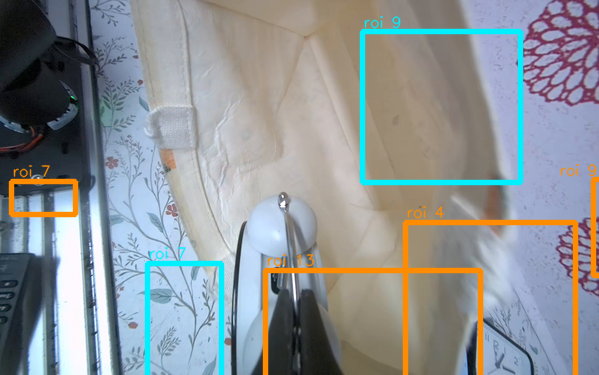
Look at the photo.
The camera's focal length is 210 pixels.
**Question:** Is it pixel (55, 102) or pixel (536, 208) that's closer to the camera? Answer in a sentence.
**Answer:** Pixel (55, 102) is closer.

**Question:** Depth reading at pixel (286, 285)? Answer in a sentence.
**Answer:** It's about 101 millimetres away.

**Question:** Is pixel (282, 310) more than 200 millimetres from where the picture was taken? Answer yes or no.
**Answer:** no

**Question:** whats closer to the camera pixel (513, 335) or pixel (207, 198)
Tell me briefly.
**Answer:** Should be pixel (207, 198).

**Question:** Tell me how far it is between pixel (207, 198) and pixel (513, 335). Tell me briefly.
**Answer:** Around 653 millimetres.

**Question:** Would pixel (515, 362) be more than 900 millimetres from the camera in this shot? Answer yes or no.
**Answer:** no

